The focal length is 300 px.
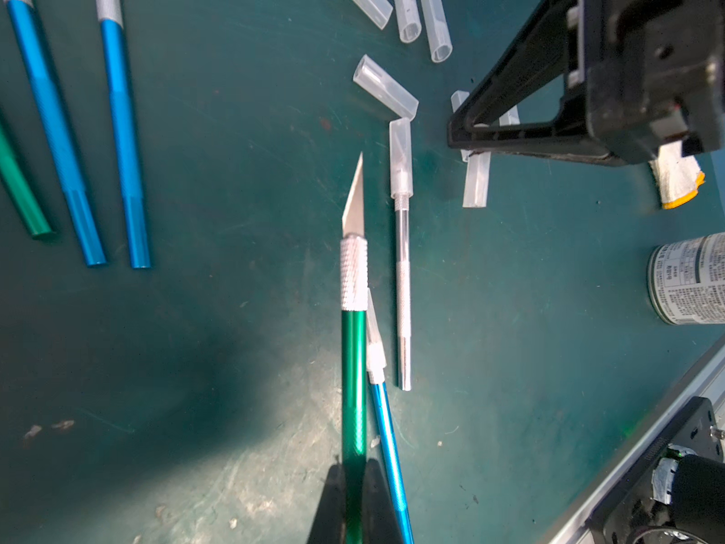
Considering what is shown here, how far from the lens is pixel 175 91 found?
0.440ft

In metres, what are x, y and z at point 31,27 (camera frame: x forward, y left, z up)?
(0.112, 0.122, 0.084)

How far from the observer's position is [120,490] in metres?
0.112

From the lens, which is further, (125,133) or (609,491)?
(609,491)

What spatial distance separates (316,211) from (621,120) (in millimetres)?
120

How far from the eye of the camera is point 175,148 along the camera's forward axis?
132 millimetres

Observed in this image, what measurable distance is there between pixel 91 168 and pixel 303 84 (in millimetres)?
101

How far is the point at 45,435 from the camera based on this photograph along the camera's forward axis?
0.344ft

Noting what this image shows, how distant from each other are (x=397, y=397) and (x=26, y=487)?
15.6 centimetres

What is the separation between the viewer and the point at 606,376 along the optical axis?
9.82 inches

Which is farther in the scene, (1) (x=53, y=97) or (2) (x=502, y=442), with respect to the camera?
(2) (x=502, y=442)

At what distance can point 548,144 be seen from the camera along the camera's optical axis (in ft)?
0.442

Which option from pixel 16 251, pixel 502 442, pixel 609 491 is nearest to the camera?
pixel 16 251

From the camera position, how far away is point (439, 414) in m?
0.179

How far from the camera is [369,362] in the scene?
0.156 m

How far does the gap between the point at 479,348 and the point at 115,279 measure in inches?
7.68

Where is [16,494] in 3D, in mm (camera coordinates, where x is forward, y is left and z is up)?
(100, 124, -74)
